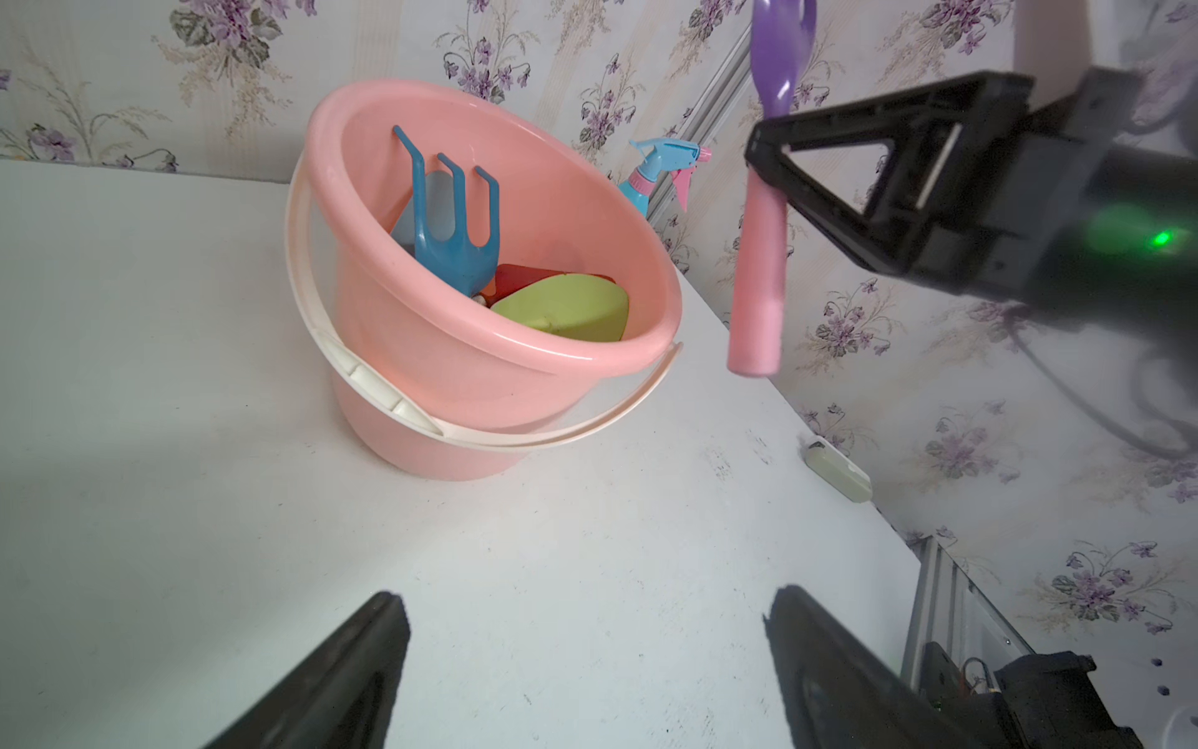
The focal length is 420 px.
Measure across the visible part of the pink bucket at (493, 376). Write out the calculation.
Real size: about 21.8 cm
Edges: (309, 327), (620, 194)
Size in pixels = sqrt((620 - 309)^2 + (327 - 194)^2) = 338 px
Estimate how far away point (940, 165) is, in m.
0.154
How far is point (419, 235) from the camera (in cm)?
25.7
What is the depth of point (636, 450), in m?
0.436
